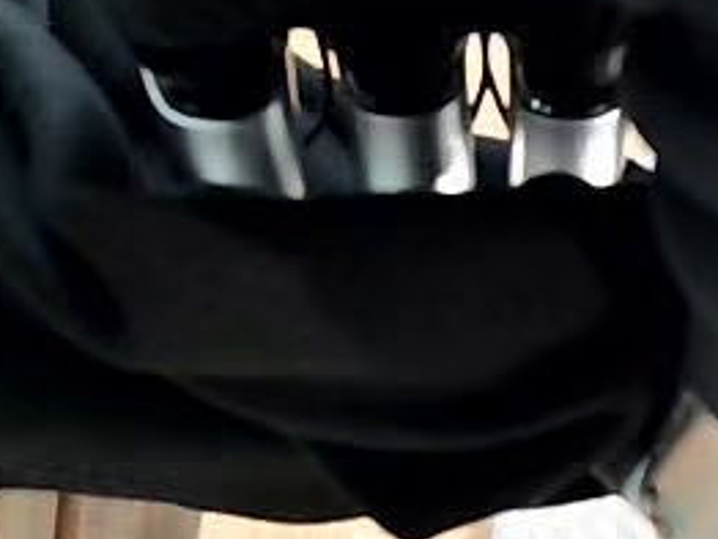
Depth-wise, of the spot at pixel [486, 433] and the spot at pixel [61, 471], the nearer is the spot at pixel [486, 433].
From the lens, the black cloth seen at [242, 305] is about 10 cm away.
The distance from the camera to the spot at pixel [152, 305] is 10 cm.
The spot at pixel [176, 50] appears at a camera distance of 10 cm.
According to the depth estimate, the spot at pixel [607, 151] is 11 cm from the camera.
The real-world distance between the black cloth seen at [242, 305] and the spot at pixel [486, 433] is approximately 3 cm.
